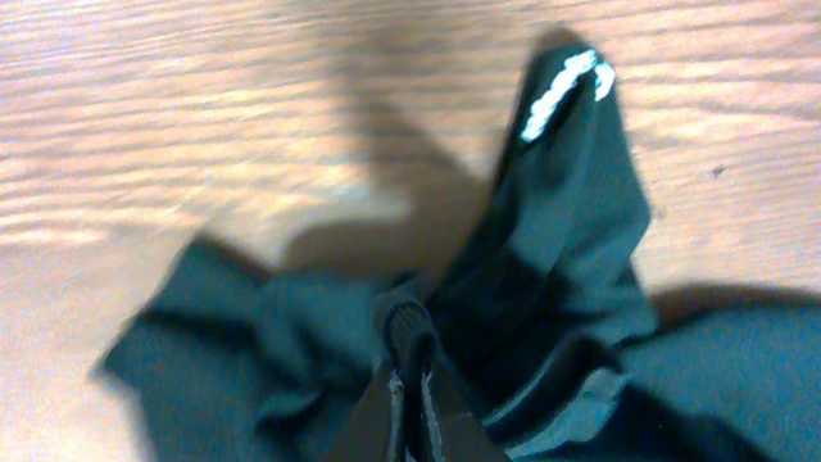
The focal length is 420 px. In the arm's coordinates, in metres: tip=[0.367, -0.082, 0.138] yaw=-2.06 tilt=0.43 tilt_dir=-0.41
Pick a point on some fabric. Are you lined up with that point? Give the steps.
Fabric: pixel (246, 354)
Where the gripper would land: (419, 287)
Offset right in the image ≈ -0.090 m
Offset up in the image ≈ -0.035 m
Image right, in the arm's axes = (cos(yaw), sin(yaw)) = (cos(-2.06), sin(-2.06)) = (-0.470, -0.883)
Image up, in the arm's axes = (-sin(yaw), cos(yaw)) = (0.883, -0.470)
Move = offset right × image right + offset up × image up = -0.090 × (-0.470, -0.883) + (-0.035) × (0.883, -0.470) = (0.011, 0.096) m
Goal = tip + move = (0.367, -0.082) + (0.011, 0.096) = (0.378, 0.014) m
Distance to move = √(0.011² + 0.096²) = 0.097 m
Lined up (within 0.02 m)? 0.097 ≥ 0.02, so no
